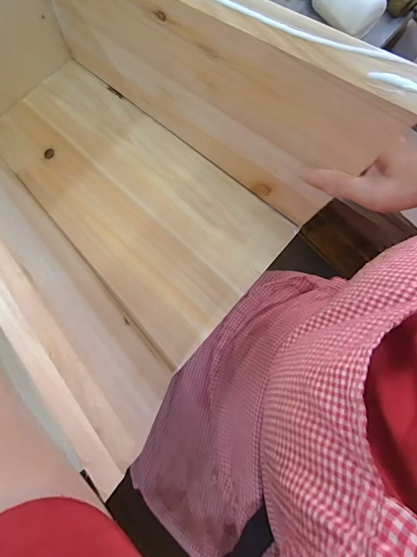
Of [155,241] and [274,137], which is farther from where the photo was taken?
[155,241]

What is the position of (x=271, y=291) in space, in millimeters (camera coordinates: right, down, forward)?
(88, 6, 511)

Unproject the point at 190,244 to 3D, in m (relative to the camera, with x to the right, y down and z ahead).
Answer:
(-0.025, -0.050, 0.413)

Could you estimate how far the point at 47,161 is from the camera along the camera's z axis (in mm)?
401

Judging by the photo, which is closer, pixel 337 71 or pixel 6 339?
pixel 6 339

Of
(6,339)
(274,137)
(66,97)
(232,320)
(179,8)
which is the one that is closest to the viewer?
(6,339)

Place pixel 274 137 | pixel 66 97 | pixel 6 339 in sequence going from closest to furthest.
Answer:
pixel 6 339 → pixel 274 137 → pixel 66 97

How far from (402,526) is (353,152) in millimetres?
237

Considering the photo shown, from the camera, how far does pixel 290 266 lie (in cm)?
110.1

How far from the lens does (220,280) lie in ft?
1.36

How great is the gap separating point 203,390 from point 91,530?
42.0cm

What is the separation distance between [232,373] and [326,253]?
0.73 m

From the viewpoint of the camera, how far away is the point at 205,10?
8.61 inches

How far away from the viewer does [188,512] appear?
506mm

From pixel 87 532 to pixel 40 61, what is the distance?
0.49 metres

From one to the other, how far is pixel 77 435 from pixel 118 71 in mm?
395

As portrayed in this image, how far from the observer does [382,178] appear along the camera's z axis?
0.28 metres

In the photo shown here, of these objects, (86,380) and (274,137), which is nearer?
(86,380)

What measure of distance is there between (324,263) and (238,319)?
67.8 centimetres

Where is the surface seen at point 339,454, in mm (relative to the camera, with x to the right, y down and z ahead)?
(56, 72, 177)

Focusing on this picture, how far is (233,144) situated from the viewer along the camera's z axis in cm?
35.4

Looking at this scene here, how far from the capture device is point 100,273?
0.40 metres

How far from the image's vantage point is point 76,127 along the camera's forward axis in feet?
1.33
